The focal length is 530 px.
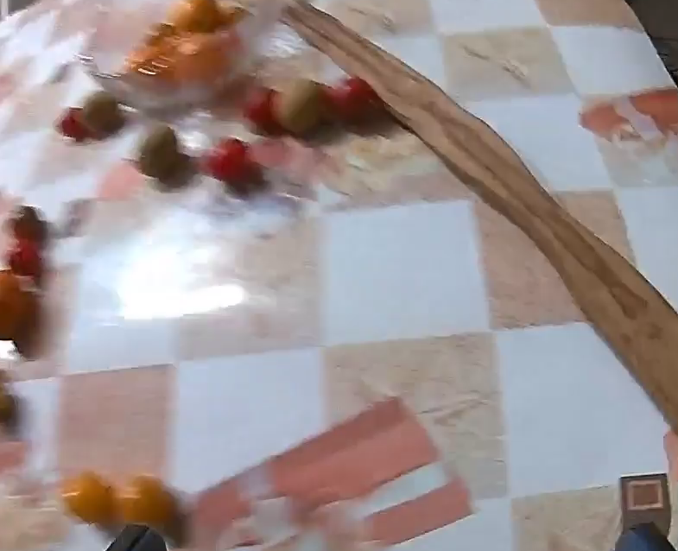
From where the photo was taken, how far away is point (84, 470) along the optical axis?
0.200m

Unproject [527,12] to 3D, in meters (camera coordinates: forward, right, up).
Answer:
(0.282, 0.107, 0.165)

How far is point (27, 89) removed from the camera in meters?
0.367

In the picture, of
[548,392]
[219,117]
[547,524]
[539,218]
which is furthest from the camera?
[219,117]

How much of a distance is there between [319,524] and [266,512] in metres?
0.020

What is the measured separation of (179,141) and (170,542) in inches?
7.49

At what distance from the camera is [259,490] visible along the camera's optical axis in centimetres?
18.1

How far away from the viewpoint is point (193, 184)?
0.858 ft

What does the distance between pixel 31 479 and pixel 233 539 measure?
0.109 meters

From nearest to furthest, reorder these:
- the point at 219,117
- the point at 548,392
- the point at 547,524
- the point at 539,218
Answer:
the point at 547,524 < the point at 548,392 < the point at 539,218 < the point at 219,117

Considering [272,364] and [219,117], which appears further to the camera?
[219,117]

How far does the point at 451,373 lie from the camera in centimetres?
18.8

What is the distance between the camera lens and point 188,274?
234mm

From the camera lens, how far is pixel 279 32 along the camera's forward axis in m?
0.313

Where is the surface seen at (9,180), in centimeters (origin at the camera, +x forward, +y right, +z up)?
(31.0, -22.3, 7.5)

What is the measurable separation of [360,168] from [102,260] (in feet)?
0.442

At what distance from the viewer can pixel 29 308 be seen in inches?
9.83

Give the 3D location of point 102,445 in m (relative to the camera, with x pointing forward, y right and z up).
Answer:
(0.203, -0.103, -0.068)

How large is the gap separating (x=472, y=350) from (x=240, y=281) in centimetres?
10.2

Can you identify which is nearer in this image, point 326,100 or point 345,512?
point 345,512

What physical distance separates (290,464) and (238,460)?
0.068ft

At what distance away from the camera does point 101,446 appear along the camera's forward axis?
20.3cm
